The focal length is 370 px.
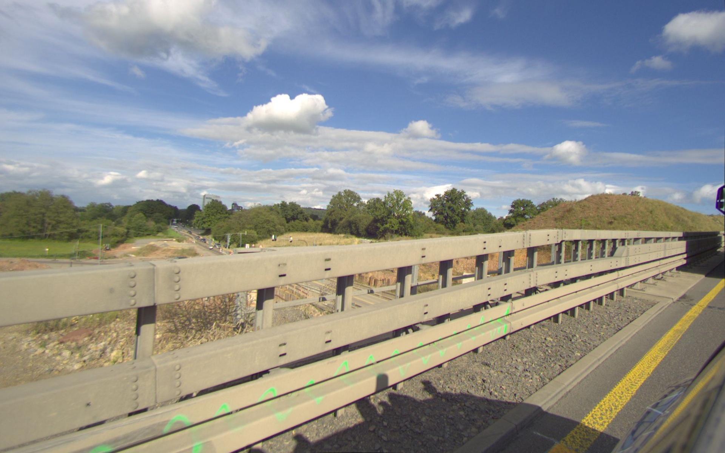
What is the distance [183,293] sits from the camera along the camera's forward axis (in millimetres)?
47608

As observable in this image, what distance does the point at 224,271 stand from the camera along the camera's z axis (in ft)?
204

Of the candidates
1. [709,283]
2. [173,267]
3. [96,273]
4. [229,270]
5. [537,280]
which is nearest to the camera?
[709,283]

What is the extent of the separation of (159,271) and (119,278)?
5461mm

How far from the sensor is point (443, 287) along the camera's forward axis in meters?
43.9

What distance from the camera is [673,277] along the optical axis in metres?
10.3

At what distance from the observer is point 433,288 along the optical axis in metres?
44.7

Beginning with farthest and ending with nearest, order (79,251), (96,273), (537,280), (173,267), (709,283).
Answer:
(79,251) → (173,267) → (96,273) → (537,280) → (709,283)

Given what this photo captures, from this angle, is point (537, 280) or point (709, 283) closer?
point (709, 283)

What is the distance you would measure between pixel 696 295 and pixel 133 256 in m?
89.5

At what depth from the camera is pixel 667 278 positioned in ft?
33.1

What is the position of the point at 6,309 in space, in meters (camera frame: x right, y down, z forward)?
(-9.37, 2.24, 10.01)

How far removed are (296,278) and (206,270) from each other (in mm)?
19007

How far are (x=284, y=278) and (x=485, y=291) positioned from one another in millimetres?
30409

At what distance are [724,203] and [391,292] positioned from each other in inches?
1418

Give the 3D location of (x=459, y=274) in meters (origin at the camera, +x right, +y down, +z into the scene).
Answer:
(1.49, 0.73, 5.47)

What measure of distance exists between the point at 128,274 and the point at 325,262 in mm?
31942

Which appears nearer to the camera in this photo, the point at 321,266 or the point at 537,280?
the point at 537,280

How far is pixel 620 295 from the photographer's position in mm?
7445

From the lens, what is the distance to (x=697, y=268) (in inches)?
512

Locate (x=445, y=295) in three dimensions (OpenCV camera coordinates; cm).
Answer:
(973, 777, 4147)

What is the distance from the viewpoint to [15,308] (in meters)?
10.0

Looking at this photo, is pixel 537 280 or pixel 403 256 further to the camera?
pixel 403 256
